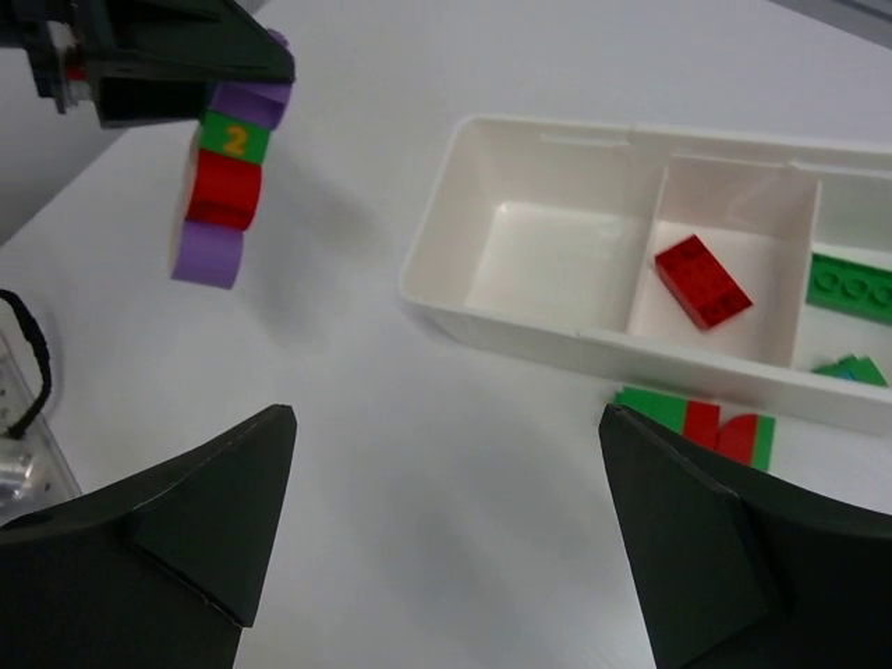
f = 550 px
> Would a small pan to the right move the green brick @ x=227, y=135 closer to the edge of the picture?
yes
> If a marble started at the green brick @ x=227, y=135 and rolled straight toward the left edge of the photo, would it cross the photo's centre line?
no
